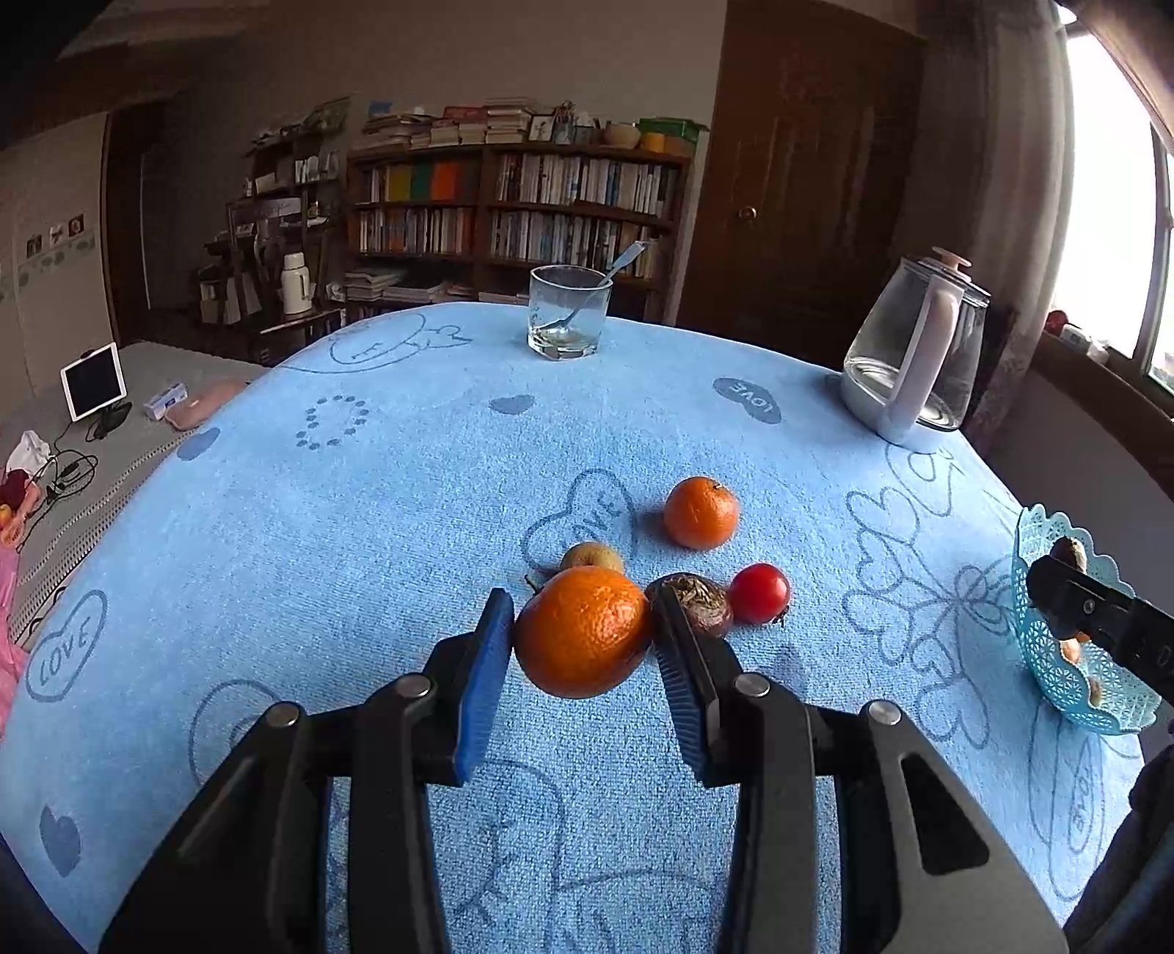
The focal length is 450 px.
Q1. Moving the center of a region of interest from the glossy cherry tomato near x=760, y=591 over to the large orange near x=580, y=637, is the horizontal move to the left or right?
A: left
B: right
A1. A

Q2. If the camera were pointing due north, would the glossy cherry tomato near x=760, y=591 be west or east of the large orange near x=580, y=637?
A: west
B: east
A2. B

